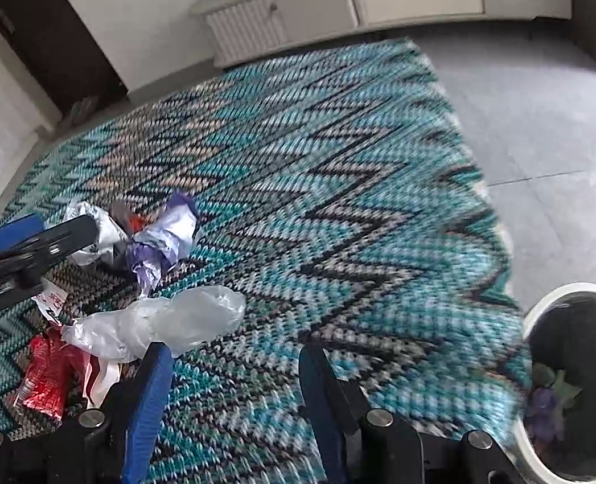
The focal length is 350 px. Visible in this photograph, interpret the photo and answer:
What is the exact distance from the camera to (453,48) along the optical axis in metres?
1.265

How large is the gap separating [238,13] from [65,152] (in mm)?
1098

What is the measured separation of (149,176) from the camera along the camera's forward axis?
0.308 metres

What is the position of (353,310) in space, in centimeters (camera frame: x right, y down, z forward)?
(2.9, 3.4, 17.4)

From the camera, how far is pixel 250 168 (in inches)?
10.57

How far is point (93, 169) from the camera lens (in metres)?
0.355

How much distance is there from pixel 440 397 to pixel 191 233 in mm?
178

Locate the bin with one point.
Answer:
(588,385)

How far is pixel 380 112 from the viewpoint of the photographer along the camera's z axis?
0.877ft

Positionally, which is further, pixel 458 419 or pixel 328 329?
pixel 328 329

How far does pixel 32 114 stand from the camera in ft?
6.582

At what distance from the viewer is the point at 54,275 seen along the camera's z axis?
0.262 m

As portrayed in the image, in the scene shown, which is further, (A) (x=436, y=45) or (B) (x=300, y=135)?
(A) (x=436, y=45)

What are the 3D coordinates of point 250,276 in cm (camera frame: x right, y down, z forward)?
(-2.8, 2.0, 20.6)

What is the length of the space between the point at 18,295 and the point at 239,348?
11.9 cm

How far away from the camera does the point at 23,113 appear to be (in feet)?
6.322

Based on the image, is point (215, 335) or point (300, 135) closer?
point (215, 335)

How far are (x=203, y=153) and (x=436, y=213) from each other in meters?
0.207
